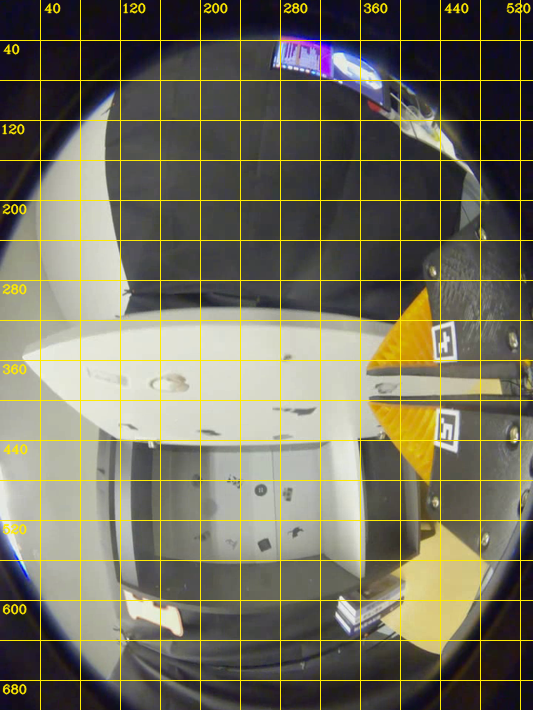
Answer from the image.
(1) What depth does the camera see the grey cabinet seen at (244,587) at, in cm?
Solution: 37.0
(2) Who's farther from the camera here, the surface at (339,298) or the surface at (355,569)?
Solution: surface at (339,298)
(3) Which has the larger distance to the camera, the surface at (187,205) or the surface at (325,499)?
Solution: surface at (187,205)
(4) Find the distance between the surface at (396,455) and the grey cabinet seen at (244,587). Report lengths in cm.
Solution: 57.3
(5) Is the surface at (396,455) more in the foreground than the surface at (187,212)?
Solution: Yep
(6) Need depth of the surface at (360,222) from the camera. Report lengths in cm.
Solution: 90.0
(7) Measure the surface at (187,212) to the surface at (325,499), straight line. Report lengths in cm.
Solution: 118.7
